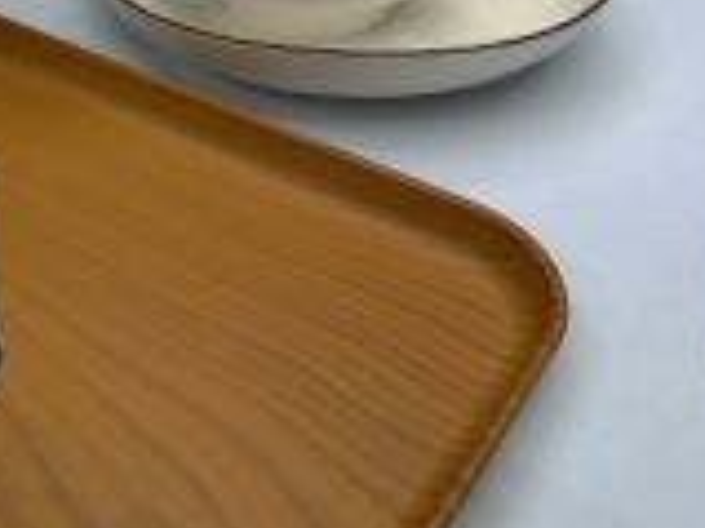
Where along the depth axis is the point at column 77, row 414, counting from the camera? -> Roughly 184 mm.
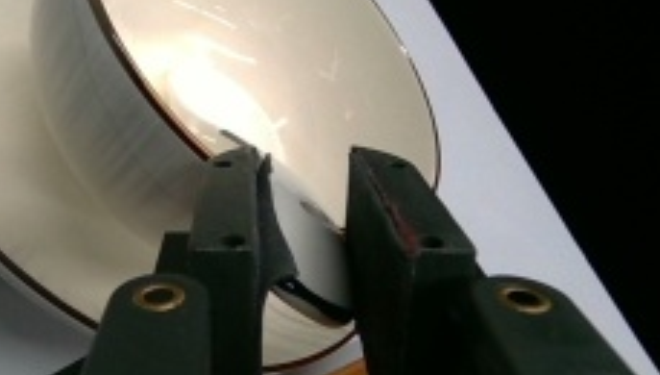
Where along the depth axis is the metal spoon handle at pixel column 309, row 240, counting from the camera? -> Roughly 95 mm.
